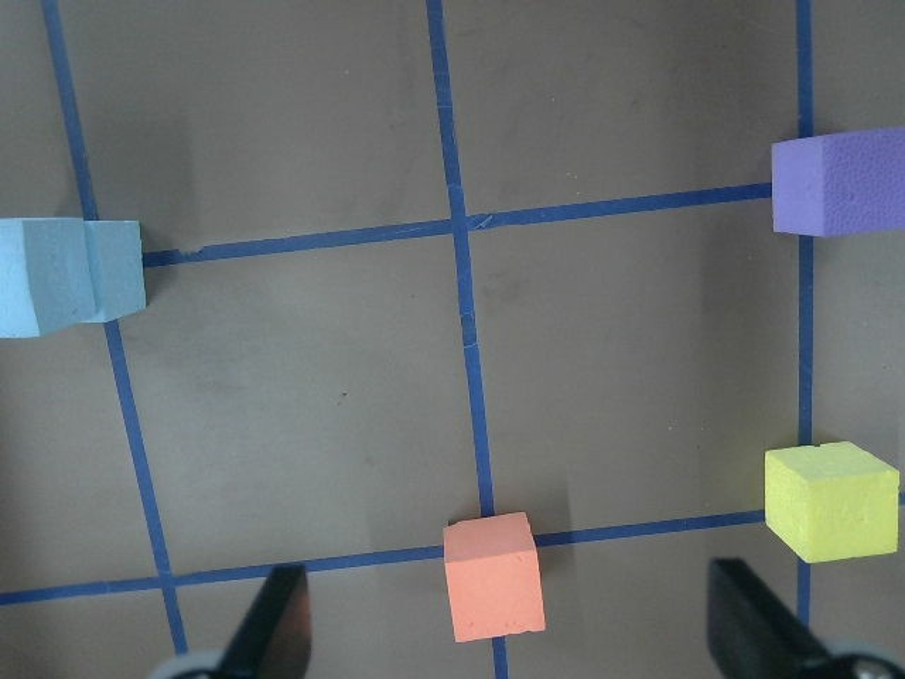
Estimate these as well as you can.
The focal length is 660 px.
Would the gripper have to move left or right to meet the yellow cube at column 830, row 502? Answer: right
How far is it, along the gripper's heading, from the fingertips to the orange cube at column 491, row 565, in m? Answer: 0.262 m
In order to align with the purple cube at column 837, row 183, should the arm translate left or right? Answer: right
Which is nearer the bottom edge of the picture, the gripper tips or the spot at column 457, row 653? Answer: the spot at column 457, row 653
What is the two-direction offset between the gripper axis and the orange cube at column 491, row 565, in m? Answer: right 0.011 m, down 0.120 m
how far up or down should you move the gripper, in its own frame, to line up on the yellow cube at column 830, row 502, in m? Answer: down 0.079 m
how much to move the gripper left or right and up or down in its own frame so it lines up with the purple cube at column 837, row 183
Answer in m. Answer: right 0.212 m, up 0.124 m
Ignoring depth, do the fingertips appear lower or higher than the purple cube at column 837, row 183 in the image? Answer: lower
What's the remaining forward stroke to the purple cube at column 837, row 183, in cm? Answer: 24.0 cm
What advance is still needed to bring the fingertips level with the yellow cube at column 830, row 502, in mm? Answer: 263 mm
